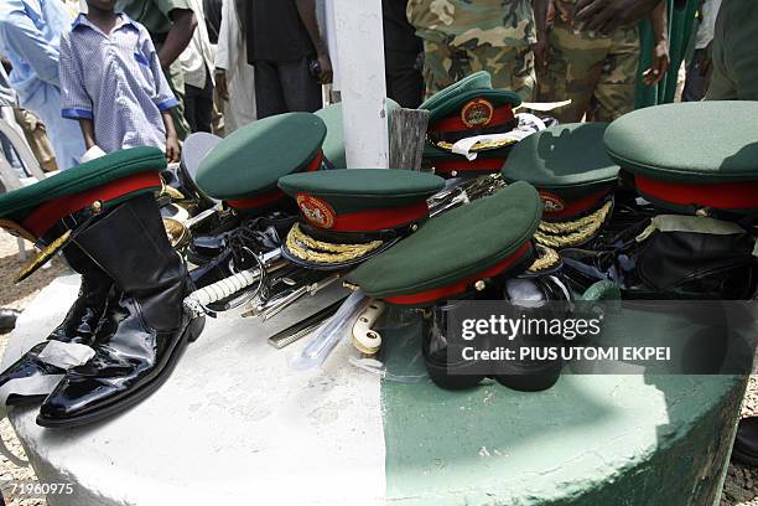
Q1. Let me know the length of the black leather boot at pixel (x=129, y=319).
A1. 32.3 centimetres.

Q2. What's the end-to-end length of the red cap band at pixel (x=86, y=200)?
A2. 20.1 centimetres.

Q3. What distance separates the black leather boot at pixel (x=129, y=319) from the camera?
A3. 101.8 centimetres.

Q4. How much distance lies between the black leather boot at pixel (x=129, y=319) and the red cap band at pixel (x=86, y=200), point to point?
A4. 18.0 centimetres.

